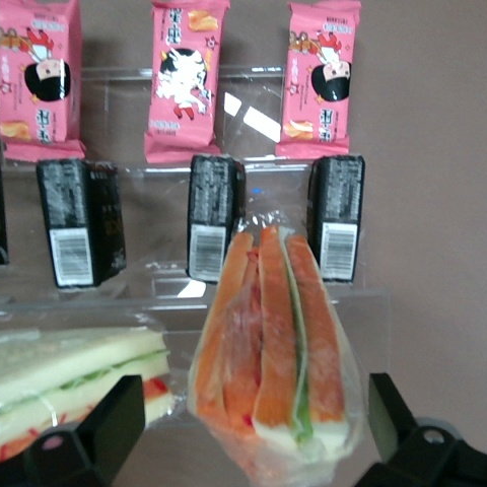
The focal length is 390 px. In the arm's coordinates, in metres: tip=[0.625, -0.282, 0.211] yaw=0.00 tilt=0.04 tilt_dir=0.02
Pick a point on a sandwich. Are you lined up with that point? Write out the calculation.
Sandwich: at (26, 383)
Spot straight below the gripper: (260, 378)
Gap right in the picture: about -0.102 m
Gap up in the picture: about -0.007 m
Picture right, in the arm's axes = (cos(yaw), sin(yaw)) = (cos(0.00), sin(0.00)) = (1.000, 0.000)
Picture up, in the arm's axes = (-sin(yaw), cos(yaw)) = (0.000, 1.000)
Move = gap right * picture right + gap up * picture up = -0.102 * (1.000, 0.000) + (-0.007) * (0.000, 1.000) = (-0.102, -0.007) m
Target = tip + move = (0.625, -0.282) + (-0.102, -0.007) = (0.523, -0.289) m
Length of the move = sqrt((-0.102)^2 + (-0.007)^2) = 0.102 m
Lined up (within 0.02 m)? 0.102 >= 0.02, so no
